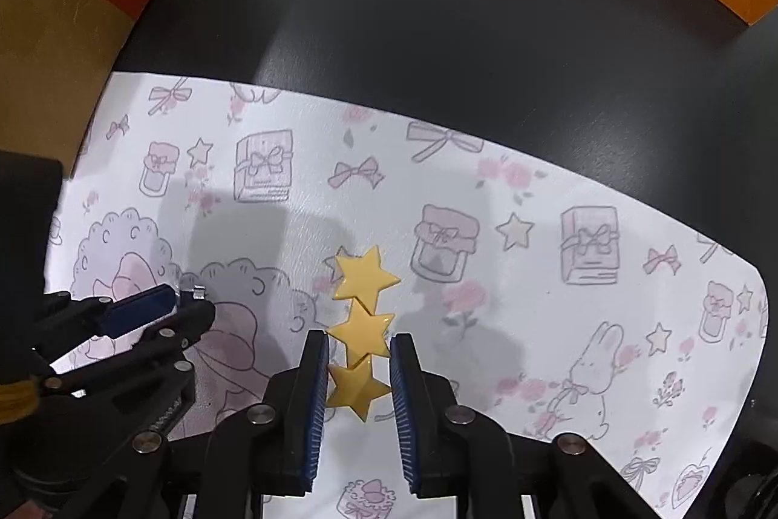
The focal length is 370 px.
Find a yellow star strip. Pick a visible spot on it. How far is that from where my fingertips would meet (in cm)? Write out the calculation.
Where the fingertips would meet: at (358, 351), depth ≈ 12.9 cm
Yellow star strip: at (365, 278), depth ≈ 12.6 cm
Ahead = object depth − fingertip depth = 12.6 − 12.9 = -0.3 cm
Right of the fingertips ≈ 0.2 cm
Down from the fingertips ≈ -2.6 cm
Straight-line distance = √(ahead² + right² + down²) = √((-0.3)² + 0.2² + (-2.6)²) = 2.6 cm
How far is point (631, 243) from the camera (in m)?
0.166
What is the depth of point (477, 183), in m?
0.185
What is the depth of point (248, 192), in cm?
21.0
